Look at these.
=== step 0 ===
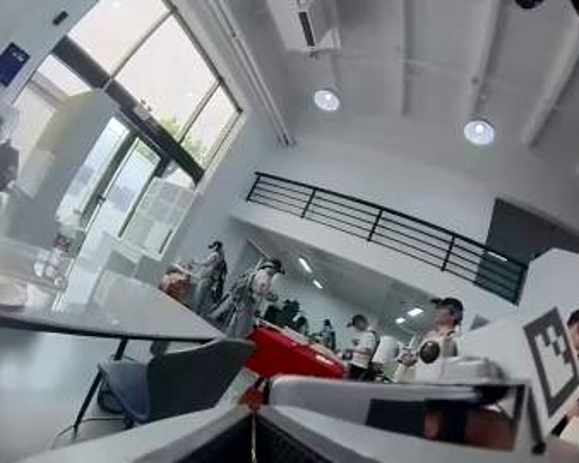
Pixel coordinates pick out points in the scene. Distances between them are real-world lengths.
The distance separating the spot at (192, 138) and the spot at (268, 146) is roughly 2.24 metres.
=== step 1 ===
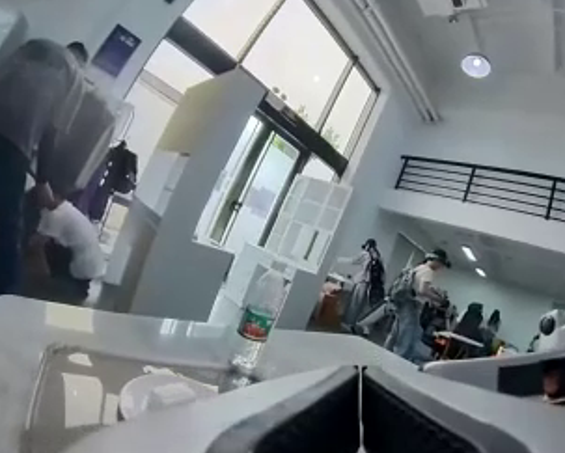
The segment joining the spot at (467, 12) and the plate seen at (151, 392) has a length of 5.99 metres.
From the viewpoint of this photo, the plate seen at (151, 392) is 0.37 metres away.
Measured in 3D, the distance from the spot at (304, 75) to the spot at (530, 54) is 4.32 metres.
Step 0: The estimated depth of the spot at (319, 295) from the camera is 7.38 metres.
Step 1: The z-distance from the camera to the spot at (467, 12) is 3.44 metres.
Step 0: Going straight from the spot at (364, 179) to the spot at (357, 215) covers 0.89 metres.
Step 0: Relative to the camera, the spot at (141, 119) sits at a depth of 3.69 metres.
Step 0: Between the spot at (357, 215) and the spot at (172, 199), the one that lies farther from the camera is the spot at (357, 215).
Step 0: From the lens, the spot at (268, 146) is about 6.64 metres away.
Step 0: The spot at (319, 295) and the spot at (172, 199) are 5.16 metres apart.
